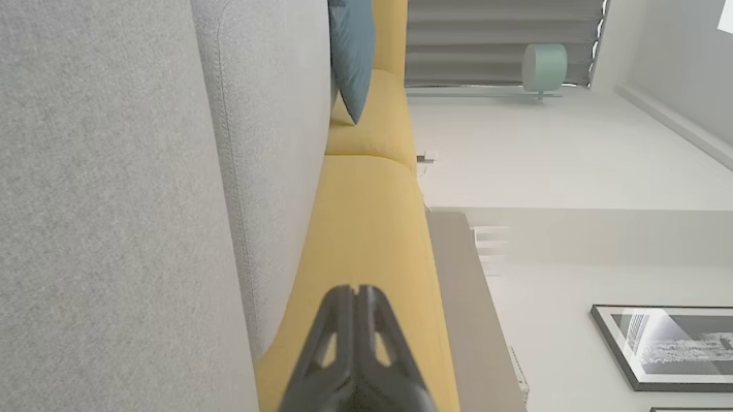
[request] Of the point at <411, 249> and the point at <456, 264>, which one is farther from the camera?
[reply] I think the point at <456, 264>.
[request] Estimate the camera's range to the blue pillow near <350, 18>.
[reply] Somewhere near 5.4 ft.
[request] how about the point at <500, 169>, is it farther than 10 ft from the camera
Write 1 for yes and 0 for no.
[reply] 0
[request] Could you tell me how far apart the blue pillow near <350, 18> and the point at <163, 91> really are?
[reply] Looks like 4.8 ft.
